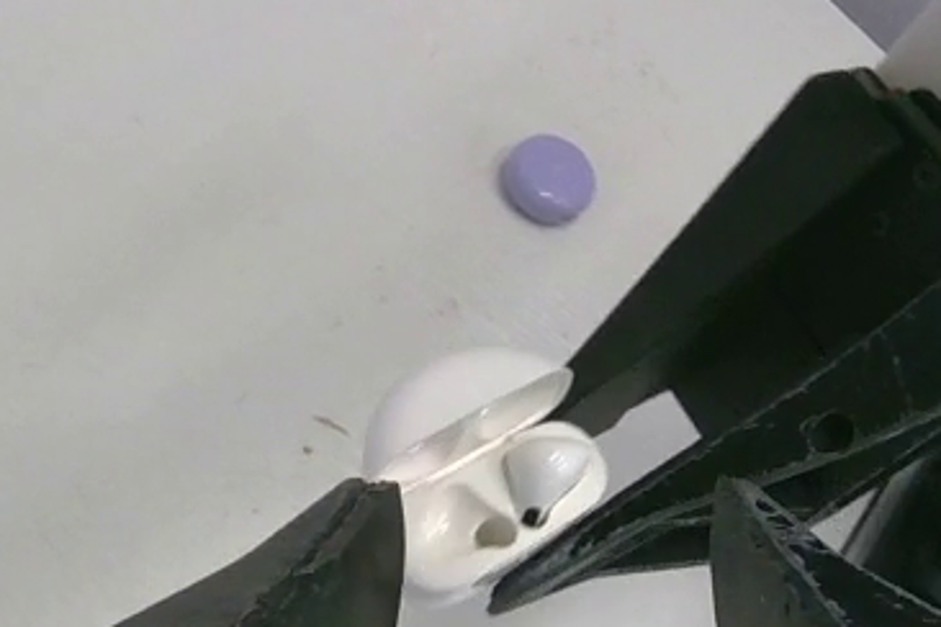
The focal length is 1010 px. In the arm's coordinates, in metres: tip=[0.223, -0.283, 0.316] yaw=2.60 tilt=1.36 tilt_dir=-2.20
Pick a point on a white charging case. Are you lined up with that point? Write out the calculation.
White charging case: at (443, 432)
Where the gripper would land if it went straight down: (461, 575)
Error right in the picture ≈ -0.009 m
Error up in the picture ≈ 0.021 m
Picture right, in the arm's axes = (cos(yaw), sin(yaw)) = (cos(2.60), sin(2.60)) = (-0.857, 0.516)
Picture up, in the arm's axes = (-sin(yaw), cos(yaw)) = (-0.516, -0.857)
Move = error right × picture right + error up × picture up = -0.009 × (-0.857, 0.516) + 0.021 × (-0.516, -0.857) = (-0.003, -0.023) m
New position = tip + move = (0.223, -0.283) + (-0.003, -0.023) = (0.220, -0.306) m
Length of the move = √((-0.003)² + (-0.023)²) = 0.023 m
Lined up (within 0.02 m)? 0.023 ≥ 0.02, so no
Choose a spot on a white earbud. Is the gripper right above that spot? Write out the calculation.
White earbud: at (546, 468)
Where the gripper would land if it went straight down: (461, 575)
Error right in the picture ≈ 0.014 m
Error up in the picture ≈ 0.021 m
Picture right, in the arm's axes = (cos(yaw), sin(yaw)) = (cos(2.60), sin(2.60)) = (-0.857, 0.516)
Picture up, in the arm's axes = (-sin(yaw), cos(yaw)) = (-0.516, -0.857)
Move = error right × picture right + error up × picture up = 0.014 × (-0.857, 0.516) + 0.021 × (-0.516, -0.857) = (-0.023, -0.011) m
New position = tip + move = (0.223, -0.283) + (-0.023, -0.011) = (0.200, -0.294) m
Length of the move = √((-0.023)² + (-0.011)²) = 0.025 m
Lined up (within 0.02 m)? 0.025 ≥ 0.02, so no
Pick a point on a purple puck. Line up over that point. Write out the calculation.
Purple puck: at (546, 176)
Where the gripper would land if it went straight down: (461, 575)
Error right in the picture ≈ 0.098 m
Error up in the picture ≈ 0.281 m
Picture right, in the arm's axes = (cos(yaw), sin(yaw)) = (cos(2.60), sin(2.60)) = (-0.857, 0.516)
Picture up, in the arm's axes = (-sin(yaw), cos(yaw)) = (-0.516, -0.857)
Move = error right × picture right + error up × picture up = 0.098 × (-0.857, 0.516) + 0.281 × (-0.516, -0.857) = (-0.229, -0.190) m
New position = tip + move = (0.223, -0.283) + (-0.229, -0.190) = (-0.006, -0.473) m
Length of the move = √((-0.229)² + (-0.190)²) = 0.298 m
Lined up to begin with (within 0.02 m)? 0.298 ≥ 0.02, so no
